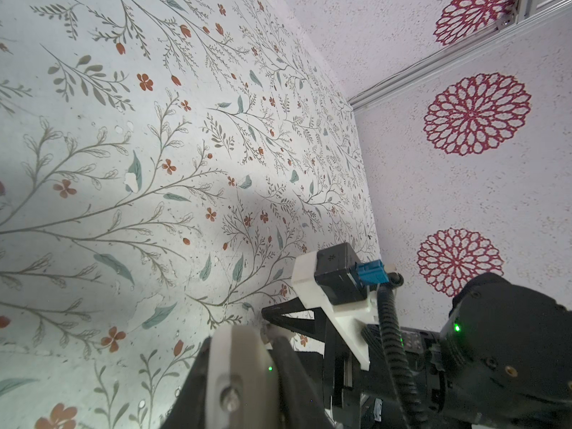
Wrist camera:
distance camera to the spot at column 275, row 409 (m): 0.062
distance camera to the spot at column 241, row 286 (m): 0.264
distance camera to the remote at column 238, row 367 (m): 0.062
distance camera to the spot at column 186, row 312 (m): 0.202
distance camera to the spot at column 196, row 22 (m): 0.290
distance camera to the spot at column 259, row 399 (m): 0.063
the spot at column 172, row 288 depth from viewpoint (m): 0.195
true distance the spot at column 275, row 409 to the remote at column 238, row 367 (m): 0.014
